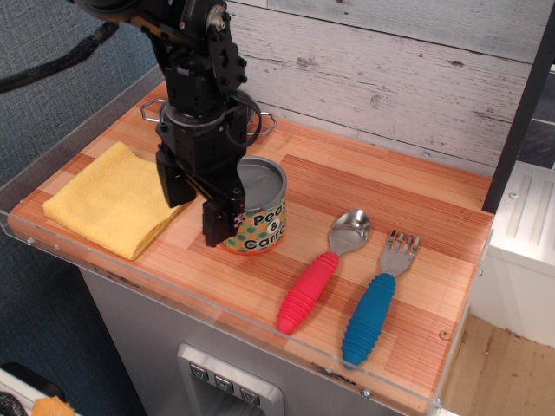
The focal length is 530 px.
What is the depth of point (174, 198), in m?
0.436
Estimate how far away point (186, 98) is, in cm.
33.8
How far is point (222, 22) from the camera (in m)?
0.303
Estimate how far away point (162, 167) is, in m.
0.410
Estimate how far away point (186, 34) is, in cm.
27.8
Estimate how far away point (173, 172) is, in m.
0.417
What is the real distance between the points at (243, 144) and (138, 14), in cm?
16.4
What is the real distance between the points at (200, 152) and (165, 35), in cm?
9.6
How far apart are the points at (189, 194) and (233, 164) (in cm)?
7.8
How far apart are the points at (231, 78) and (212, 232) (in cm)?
11.4
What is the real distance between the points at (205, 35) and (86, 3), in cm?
7.8
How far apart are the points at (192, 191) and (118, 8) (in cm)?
22.9
